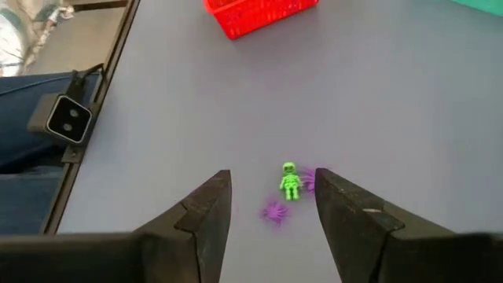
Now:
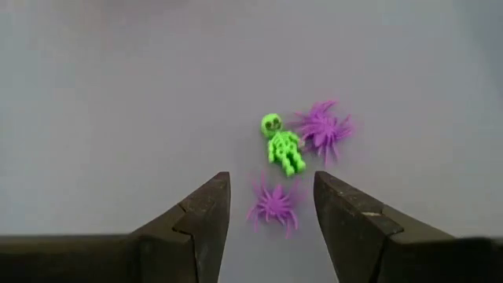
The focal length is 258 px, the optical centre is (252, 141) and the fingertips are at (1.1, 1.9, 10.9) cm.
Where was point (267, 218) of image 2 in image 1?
[269, 220]
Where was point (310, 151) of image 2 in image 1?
[305, 191]
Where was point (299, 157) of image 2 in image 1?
[296, 192]
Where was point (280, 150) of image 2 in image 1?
[287, 184]
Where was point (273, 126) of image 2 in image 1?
[289, 170]
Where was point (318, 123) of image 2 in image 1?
[314, 177]
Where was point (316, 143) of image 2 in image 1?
[309, 187]
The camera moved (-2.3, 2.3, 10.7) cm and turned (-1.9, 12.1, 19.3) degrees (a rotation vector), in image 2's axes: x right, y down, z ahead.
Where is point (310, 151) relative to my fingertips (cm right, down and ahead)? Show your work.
Match in image 1: (305, 191)
Lens distortion: small
Corrected for the turn = (305, 191) rotated by (1.9, -12.1, -19.3) degrees = (262, 170)
Shift in x = 262 - 310 = -48 px
Pixels from centre = 262 - 252 = 10 px
Depth = (focal length * move right - pixels from centre * move ahead) / shift = (258 * (-2.3) - 10 * 10.7) / (-48) = (-593.4 - 107) / (-48) = -700.4 / (-48) = 14.6 cm
Right of the camera = (x - centre x) * depth / focal length = (310 - 252) * 14.6 / 258 = 3.3 cm
Down from the camera = (y - centre y) * depth / focal length = (151 - 141) * 14.6 / 258 = 0.6 cm
Offset = (right, down, depth) - fingertips = (3.3, 0.6, 14.6) - (1.1, 1.9, 10.9) = (2.2, -1.3, 3.7) cm
Between the fingers? no
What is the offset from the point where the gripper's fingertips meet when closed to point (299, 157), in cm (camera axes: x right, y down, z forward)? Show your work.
Match in image 1: (296, 192)
Lens distortion: small
Corrected for the turn = (296, 192) rotated by (1.9, -12.1, -19.3) degrees = (255, 174)
Shift in x = 255 - 299 = -44 px
Pixels from centre = 255 - 252 = 3 px
Depth = (focal length * move right - pixels from centre * move ahead) / shift = (258 * (-2.3) - 3 * 10.7) / (-44) = (-593.4 - 32.1) / (-44) = -625.5 / (-44) = 14.2 cm
Right of the camera = (x - centre x) * depth / focal length = (299 - 252) * 14.2 / 258 = 2.6 cm
Down from the camera = (y - centre y) * depth / focal length = (157 - 141) * 14.2 / 258 = 0.9 cm
Offset = (right, down, depth) - fingertips = (2.6, 0.9, 14.2) - (1.1, 1.9, 10.9) = (1.5, -1.0, 3.3) cm
Between the fingers? no
